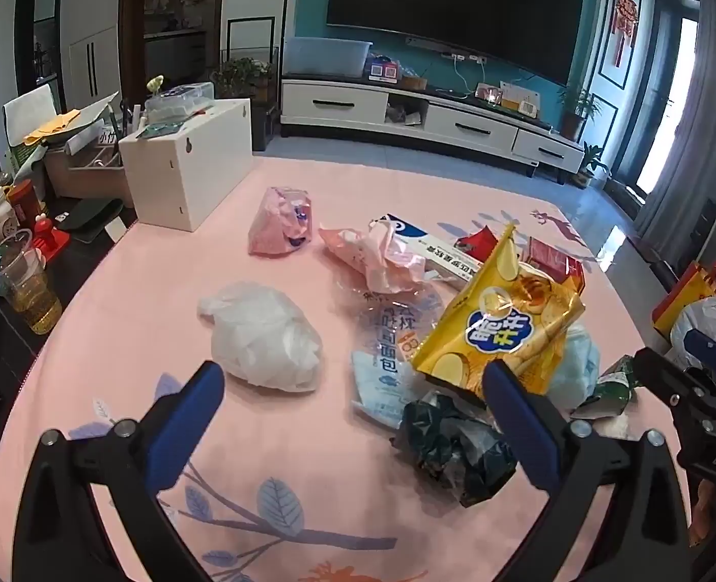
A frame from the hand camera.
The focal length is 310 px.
Question: How much distance separates the camera from point [506, 57] in centimetres? Reply in plain English.
Answer: That's 146.8 centimetres.

Question: Ranking point [560, 95] and point [182, 502] by distance from the camera, which comes out farther? Reply in plain English.
Answer: That would be point [560, 95].

Question: What's the distance to point [184, 55] from the camera position in centimetres? Reply in plain English.
Answer: Point [184, 55] sits about 223.9 centimetres away.

Question: How far is point [89, 304] from where the picture was taken in centimetres? Reply in plain English.
Answer: I'd estimate 23.8 centimetres.

Question: In this image, which is closer: point [302, 358] or point [183, 116]? Reply in plain English.
Answer: Point [302, 358] is the nearer one.

Question: How distant is point [506, 57] from point [560, 95] in centimetres? Reply in plain English.
Answer: approx 55.2 centimetres

